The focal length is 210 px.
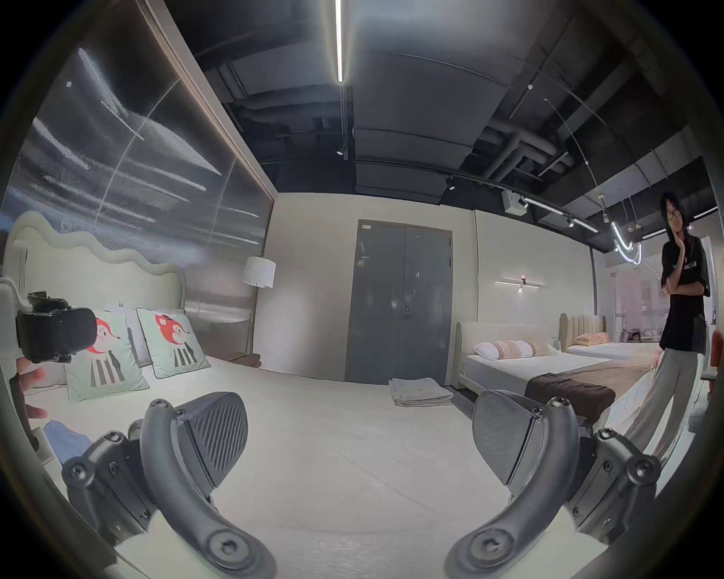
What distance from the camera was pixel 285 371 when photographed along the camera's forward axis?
2761 millimetres

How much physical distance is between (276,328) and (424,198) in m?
2.916

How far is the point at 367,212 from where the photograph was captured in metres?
3.080

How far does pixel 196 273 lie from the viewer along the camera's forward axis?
62.06 inches

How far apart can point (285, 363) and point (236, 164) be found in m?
2.643

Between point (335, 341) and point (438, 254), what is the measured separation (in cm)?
194.2

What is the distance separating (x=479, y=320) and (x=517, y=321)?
78.9cm

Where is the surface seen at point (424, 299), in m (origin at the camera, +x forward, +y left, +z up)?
(2.936, -0.871, -0.127)

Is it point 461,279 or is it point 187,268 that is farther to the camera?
point 461,279

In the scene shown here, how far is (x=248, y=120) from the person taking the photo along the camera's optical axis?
2.362 meters

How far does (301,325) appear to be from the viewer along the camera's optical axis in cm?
285.1

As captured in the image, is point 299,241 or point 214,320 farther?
point 299,241

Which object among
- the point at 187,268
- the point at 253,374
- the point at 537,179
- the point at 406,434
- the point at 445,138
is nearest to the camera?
the point at 406,434

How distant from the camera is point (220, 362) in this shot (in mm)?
1220

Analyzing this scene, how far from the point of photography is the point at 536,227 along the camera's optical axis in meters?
3.083

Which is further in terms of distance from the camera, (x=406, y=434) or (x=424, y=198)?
(x=424, y=198)

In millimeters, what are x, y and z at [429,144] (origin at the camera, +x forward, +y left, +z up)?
(1920, -734, 1597)

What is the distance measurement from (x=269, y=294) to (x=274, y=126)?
272.9 cm

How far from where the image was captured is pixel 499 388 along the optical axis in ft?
5.488

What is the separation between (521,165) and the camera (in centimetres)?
281.4

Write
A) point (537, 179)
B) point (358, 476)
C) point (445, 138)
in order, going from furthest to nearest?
point (537, 179) > point (445, 138) > point (358, 476)

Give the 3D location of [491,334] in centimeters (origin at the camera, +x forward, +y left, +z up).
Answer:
(263.7, -182.0, -62.3)

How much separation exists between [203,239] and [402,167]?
2400 mm
